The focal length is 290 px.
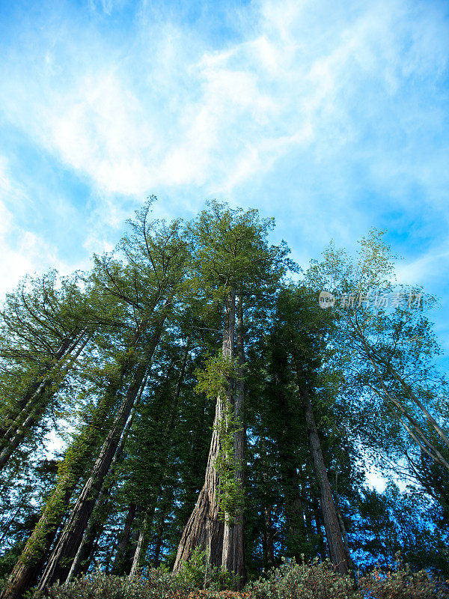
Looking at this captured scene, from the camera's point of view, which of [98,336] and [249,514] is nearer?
[249,514]

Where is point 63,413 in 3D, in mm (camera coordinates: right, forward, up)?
(-5008, 8953, -3560)

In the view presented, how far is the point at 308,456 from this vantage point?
11.8m

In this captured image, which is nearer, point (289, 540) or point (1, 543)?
point (289, 540)

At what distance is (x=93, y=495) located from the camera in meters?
8.02

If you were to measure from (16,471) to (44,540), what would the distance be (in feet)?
14.5

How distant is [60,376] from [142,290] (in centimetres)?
440

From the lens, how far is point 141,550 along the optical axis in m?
8.49

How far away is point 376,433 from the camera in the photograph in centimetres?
1332

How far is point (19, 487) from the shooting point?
1195cm

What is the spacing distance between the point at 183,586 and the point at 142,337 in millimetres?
9323

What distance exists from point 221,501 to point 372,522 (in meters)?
14.3

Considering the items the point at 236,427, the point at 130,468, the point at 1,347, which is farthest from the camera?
the point at 1,347

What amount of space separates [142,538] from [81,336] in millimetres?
8758

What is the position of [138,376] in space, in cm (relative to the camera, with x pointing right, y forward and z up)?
(-318, 1064, -287)

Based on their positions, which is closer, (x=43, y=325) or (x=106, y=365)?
(x=106, y=365)

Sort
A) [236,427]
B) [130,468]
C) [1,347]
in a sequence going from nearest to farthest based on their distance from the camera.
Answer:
[236,427] → [130,468] → [1,347]

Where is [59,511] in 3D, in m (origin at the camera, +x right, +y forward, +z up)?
(-4.42, 7.69, -5.67)

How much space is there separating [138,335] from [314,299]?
26.9 ft

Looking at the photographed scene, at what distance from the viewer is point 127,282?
11.7m

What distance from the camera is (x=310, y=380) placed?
41.8 feet

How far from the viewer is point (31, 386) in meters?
11.8

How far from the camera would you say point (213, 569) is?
496cm
